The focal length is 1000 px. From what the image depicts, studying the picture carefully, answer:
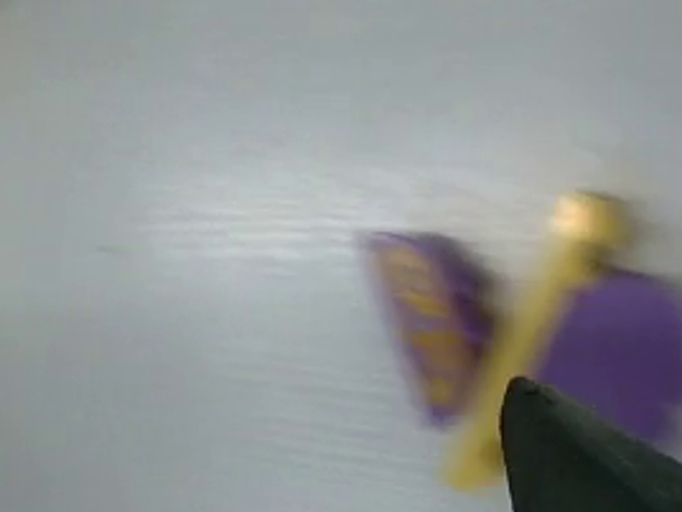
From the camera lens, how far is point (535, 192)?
1.066ft

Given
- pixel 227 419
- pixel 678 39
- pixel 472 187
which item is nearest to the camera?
pixel 678 39

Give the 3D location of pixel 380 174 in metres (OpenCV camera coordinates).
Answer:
(0.013, -0.027, 0.342)

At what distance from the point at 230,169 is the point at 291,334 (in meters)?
0.064

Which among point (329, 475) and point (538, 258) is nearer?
point (538, 258)

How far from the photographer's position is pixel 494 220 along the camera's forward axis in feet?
1.081

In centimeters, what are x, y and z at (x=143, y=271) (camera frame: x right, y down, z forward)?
(-7.5, 0.6, 37.5)

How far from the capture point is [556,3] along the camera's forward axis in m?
0.322

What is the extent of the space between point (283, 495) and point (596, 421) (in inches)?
9.66

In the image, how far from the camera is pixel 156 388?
14.71 inches

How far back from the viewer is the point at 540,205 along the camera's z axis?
32.5cm

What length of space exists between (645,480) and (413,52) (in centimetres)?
25.0

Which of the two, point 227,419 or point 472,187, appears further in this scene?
point 227,419

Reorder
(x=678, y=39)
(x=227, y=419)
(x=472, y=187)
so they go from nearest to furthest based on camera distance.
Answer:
1. (x=678, y=39)
2. (x=472, y=187)
3. (x=227, y=419)

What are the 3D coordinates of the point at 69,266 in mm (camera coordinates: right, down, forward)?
(-107, 4, 386)

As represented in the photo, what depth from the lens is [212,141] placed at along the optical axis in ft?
1.192

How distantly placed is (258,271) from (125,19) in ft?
0.360

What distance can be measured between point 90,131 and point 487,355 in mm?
179

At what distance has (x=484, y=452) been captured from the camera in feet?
0.991

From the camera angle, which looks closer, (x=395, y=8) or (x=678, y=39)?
(x=678, y=39)

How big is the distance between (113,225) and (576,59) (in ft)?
0.583

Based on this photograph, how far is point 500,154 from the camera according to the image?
0.329 metres

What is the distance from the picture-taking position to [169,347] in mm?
372
